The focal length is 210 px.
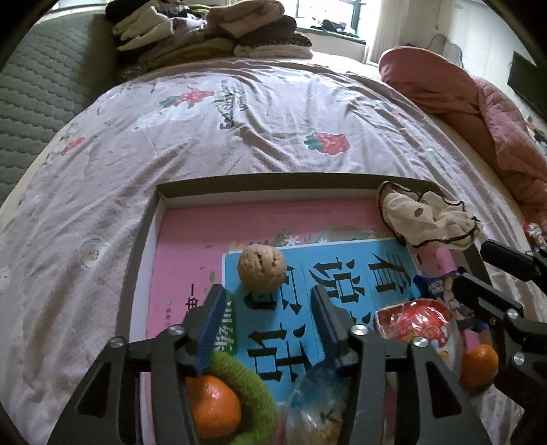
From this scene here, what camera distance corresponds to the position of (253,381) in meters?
0.092

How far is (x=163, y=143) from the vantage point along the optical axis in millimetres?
240

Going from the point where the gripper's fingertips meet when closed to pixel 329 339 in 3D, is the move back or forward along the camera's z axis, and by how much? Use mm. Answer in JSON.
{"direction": "back", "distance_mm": 51}

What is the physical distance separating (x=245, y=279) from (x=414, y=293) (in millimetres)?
139

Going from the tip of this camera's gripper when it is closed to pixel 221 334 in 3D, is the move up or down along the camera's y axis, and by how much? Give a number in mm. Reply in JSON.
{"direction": "down", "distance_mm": 31}

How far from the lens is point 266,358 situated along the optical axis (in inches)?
4.60

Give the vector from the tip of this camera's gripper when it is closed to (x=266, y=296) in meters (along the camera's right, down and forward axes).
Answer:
(-0.003, 0.008, 0.012)

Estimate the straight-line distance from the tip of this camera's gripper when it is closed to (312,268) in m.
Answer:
0.041

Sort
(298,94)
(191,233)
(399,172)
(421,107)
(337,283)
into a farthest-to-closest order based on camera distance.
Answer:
(421,107) → (298,94) → (399,172) → (191,233) → (337,283)

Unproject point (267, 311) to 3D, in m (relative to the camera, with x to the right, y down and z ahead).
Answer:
(-0.002, 0.052, 0.136)

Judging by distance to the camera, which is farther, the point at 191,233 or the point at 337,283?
the point at 191,233

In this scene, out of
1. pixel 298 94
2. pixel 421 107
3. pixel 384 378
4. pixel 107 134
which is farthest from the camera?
pixel 421 107

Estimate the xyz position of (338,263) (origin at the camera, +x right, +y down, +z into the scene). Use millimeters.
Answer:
(53, 23, 158)

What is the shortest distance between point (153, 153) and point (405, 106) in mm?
568

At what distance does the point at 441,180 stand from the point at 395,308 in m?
0.259

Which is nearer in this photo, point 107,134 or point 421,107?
point 107,134

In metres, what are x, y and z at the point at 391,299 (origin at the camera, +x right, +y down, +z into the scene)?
(0.095, 0.051, 0.140)

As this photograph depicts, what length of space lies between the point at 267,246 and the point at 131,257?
9.6cm

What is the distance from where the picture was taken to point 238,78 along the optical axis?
40.1 cm

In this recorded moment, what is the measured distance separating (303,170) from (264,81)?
12.76 inches

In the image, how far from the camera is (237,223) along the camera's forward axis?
176 millimetres

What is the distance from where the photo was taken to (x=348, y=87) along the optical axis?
1.345ft

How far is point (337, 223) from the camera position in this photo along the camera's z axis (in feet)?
0.593

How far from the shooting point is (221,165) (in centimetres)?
22.2

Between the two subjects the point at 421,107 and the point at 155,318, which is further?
the point at 421,107

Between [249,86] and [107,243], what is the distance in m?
0.403

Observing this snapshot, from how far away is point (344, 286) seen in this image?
146 mm
